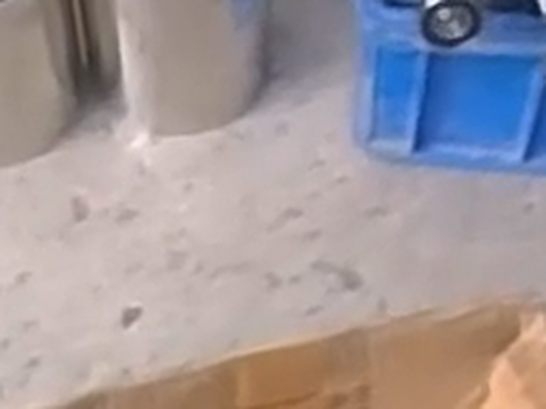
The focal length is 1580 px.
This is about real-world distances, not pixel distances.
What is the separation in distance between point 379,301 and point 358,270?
0.023 metres

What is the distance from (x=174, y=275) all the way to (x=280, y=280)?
63 mm

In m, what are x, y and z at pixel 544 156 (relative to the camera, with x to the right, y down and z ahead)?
(0.166, -0.029, 0.974)

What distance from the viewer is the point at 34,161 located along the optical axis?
98.0cm

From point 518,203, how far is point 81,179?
0.268 m

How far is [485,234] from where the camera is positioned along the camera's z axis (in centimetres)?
96.2

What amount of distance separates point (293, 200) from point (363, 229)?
46 mm

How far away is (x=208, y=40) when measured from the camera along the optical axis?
944 millimetres

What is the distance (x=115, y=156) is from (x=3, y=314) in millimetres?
127

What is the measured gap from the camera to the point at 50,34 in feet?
3.041

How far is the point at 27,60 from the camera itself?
928mm

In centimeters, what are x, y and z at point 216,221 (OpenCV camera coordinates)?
(-3.5, 1.0, 96.5)

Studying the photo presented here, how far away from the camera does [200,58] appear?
96.0cm

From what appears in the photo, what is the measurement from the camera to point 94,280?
93.9 cm

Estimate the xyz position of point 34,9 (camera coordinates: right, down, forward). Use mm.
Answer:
(-137, -112, 899)

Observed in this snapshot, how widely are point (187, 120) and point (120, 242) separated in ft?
0.305

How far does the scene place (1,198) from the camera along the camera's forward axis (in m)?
0.960

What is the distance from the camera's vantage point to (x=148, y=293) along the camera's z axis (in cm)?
93.8
